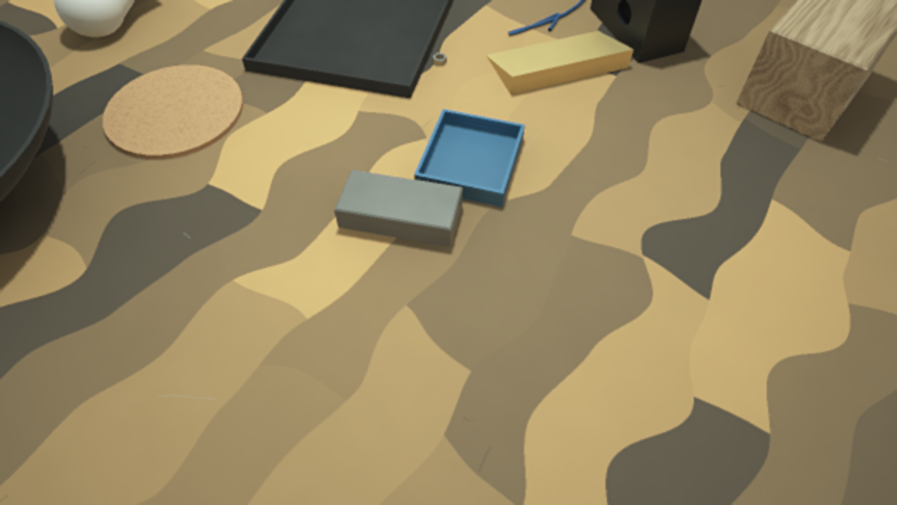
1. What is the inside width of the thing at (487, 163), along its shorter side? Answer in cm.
5.4
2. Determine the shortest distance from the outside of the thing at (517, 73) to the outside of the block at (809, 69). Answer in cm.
8.2
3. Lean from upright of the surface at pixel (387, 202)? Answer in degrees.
90
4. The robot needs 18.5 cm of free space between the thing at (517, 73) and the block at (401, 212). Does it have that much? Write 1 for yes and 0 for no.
0
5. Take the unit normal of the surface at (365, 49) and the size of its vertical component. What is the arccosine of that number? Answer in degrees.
0
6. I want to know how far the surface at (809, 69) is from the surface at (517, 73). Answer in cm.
19.0
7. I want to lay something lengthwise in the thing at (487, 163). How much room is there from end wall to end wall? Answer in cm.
6.1
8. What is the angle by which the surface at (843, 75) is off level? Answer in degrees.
90
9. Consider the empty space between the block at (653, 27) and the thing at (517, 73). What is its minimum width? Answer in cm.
0.8
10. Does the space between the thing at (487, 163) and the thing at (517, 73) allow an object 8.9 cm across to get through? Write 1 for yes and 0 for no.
0
